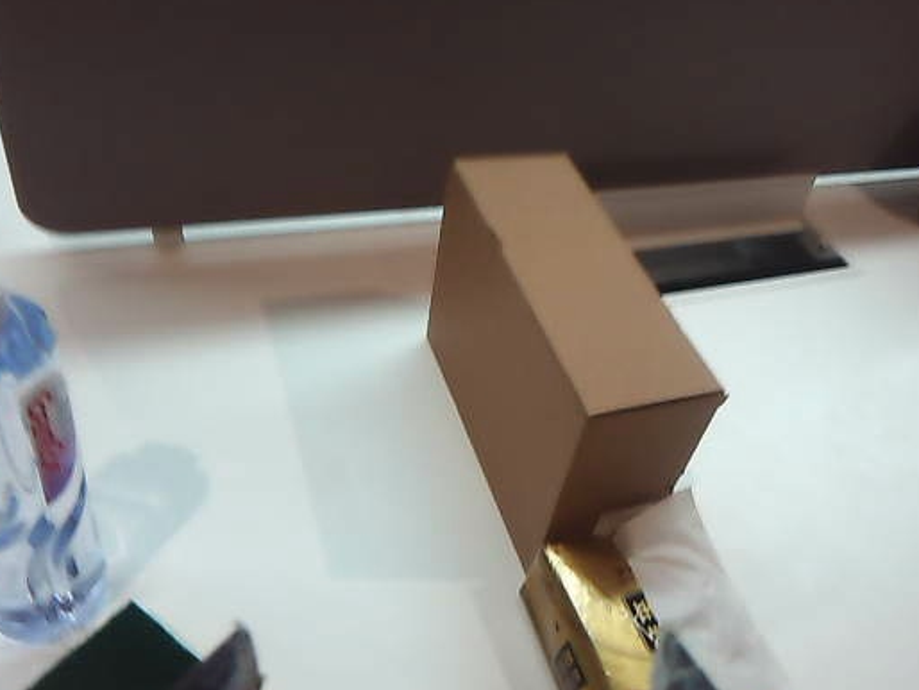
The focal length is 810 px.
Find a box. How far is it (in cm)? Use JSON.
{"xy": [564, 351], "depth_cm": 45.4}
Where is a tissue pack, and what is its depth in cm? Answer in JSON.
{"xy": [615, 637], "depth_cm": 46.2}
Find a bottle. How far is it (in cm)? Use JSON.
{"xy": [13, 460], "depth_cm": 35.2}
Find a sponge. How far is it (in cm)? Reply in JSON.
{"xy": [115, 681], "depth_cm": 41.9}
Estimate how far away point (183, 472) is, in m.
0.55
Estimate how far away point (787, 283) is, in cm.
86.8
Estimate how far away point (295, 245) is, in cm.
73.1
